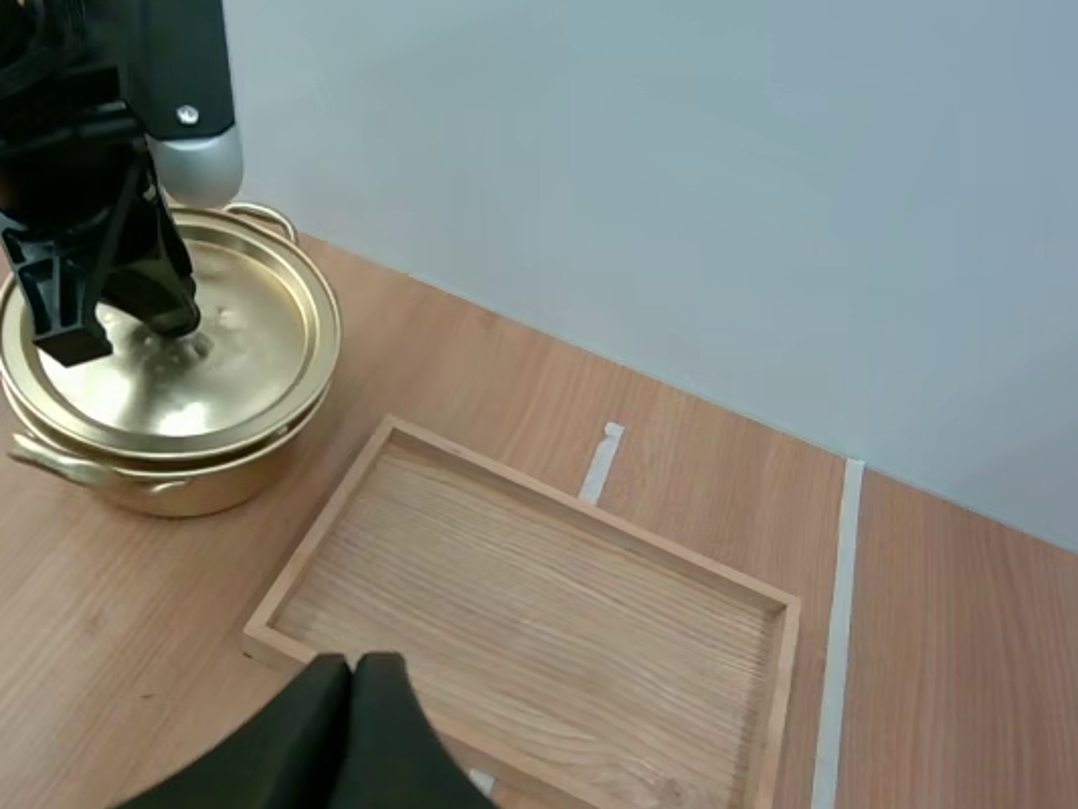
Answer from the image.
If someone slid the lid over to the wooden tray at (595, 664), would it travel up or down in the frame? down
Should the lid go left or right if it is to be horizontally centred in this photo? right
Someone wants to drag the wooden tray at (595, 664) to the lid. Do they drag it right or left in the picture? left
